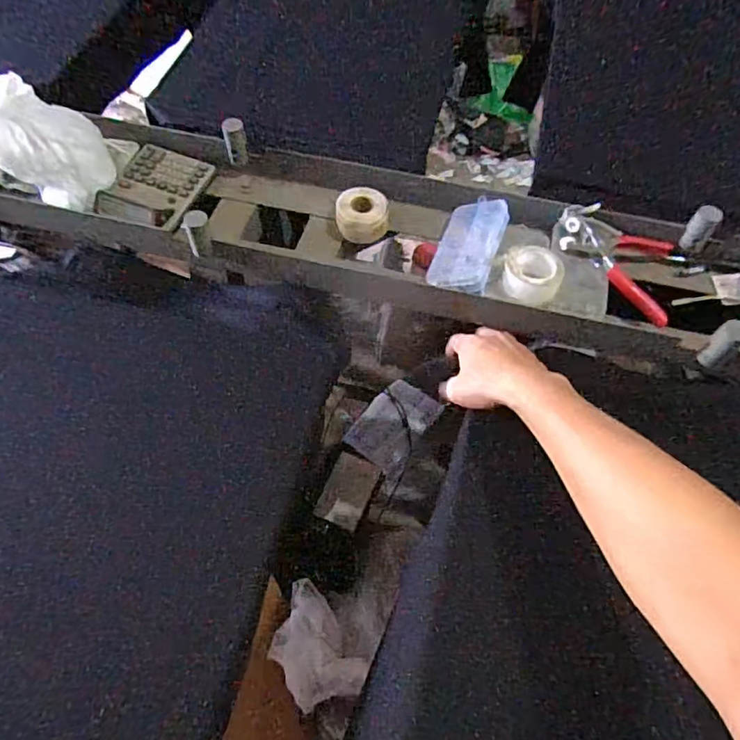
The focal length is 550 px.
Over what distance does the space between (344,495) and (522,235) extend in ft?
2.296

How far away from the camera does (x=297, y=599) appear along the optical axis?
92.4cm

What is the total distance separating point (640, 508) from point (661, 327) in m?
0.295

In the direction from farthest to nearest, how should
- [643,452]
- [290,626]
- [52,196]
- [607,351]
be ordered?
[290,626], [52,196], [607,351], [643,452]

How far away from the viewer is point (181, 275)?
2.237 ft

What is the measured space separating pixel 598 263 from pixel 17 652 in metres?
0.849

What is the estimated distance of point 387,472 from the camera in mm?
1196

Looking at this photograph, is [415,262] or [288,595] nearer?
[415,262]

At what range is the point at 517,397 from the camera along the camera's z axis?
46.4 cm

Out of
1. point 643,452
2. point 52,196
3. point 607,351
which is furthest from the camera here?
point 52,196

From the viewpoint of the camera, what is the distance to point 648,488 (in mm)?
353

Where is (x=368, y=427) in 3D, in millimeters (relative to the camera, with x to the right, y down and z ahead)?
(-2, 126, 1218)

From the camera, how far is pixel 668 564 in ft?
1.063

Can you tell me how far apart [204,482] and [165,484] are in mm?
60

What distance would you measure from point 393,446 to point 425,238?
62.9cm

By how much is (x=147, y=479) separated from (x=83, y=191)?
0.356 meters

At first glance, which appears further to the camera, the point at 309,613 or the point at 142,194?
the point at 309,613

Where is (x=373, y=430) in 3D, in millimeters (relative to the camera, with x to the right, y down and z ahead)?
(7, 134, 1215)

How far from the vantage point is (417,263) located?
26.45 inches

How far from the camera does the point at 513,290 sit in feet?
1.890

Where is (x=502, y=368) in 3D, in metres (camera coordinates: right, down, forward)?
(0.117, -0.002, 0.488)

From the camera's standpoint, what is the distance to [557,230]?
644mm
